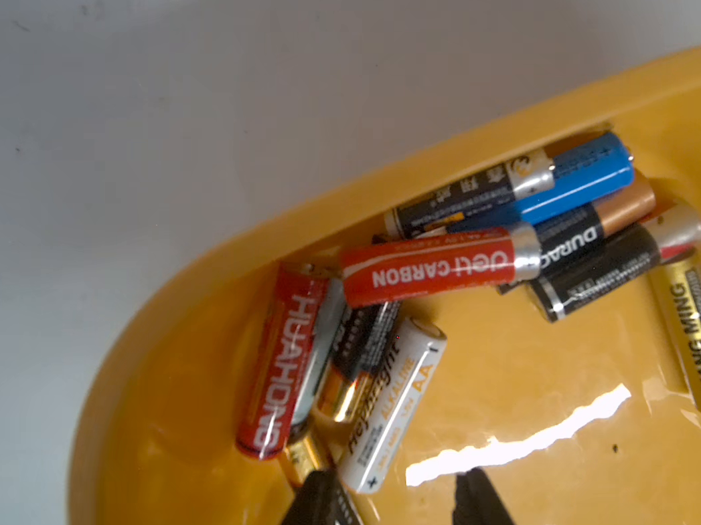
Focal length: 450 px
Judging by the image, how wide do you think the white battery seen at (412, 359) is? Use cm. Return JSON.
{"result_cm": 1.4}
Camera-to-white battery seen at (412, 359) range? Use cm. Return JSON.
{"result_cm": 12.1}
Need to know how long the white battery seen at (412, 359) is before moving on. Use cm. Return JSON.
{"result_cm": 5.1}
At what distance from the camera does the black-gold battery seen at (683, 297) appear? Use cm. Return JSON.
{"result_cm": 12.5}
